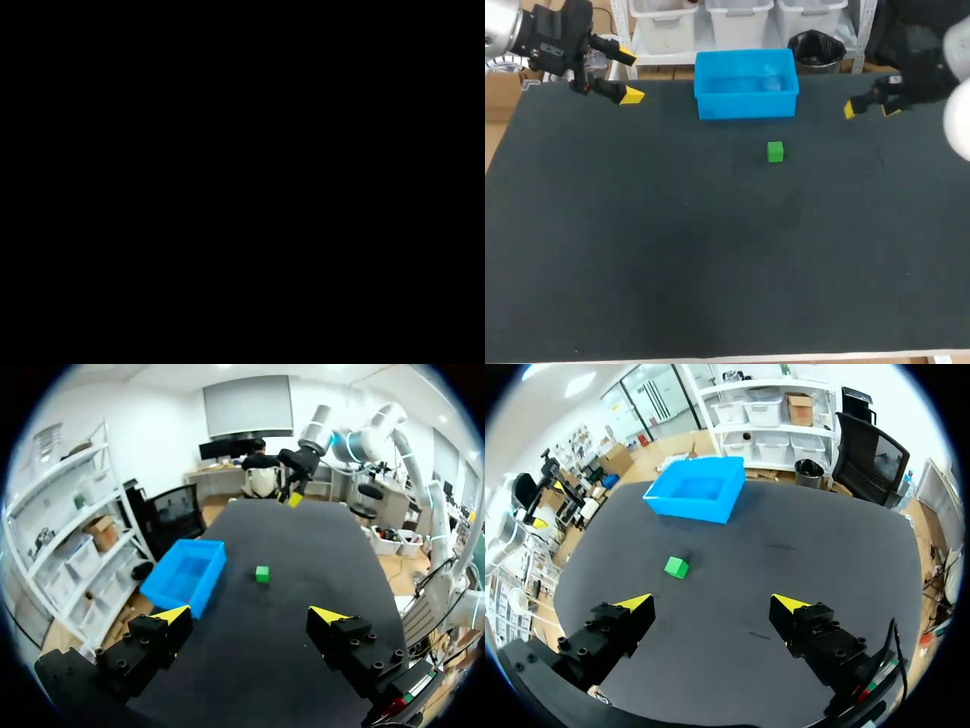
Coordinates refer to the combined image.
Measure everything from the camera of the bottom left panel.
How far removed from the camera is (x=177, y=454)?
222.8 centimetres

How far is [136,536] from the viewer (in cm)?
126.2

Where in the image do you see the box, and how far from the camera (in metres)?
(186, 572), 0.471 metres

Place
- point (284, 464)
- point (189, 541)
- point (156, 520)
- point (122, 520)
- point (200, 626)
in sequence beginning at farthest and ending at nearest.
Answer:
point (122, 520) > point (156, 520) > point (189, 541) > point (284, 464) > point (200, 626)

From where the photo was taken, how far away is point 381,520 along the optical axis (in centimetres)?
163.8

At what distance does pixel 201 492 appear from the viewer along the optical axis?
3116mm

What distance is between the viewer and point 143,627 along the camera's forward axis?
0.061 metres

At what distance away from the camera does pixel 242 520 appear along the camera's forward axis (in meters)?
0.724

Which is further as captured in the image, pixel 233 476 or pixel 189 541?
pixel 233 476

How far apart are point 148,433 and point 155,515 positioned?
1.629 meters

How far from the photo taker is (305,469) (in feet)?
1.216

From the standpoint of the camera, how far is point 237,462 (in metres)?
2.489

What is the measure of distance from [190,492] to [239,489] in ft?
7.364

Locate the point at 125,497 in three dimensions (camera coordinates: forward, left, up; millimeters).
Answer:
(1043, 1093, 456)

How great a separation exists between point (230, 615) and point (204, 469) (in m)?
2.796

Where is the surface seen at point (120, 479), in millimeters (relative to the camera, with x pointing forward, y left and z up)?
(944, 1118, 605)

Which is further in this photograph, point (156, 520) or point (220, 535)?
point (156, 520)

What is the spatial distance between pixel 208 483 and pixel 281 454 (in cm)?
322.0
